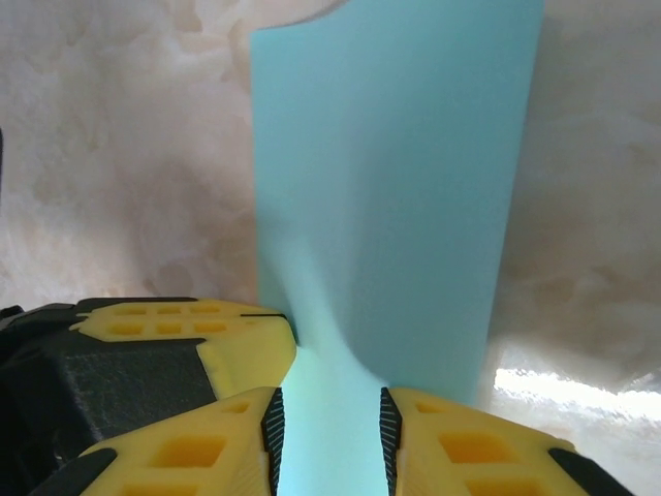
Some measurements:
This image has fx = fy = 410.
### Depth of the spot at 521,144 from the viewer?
9.2 centimeters

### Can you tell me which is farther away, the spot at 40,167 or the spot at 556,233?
The spot at 40,167

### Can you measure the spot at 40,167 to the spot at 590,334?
26.5 centimeters

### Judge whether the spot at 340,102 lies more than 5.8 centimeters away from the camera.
Yes

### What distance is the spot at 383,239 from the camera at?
11.7 centimeters

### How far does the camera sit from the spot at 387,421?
8.9 centimeters

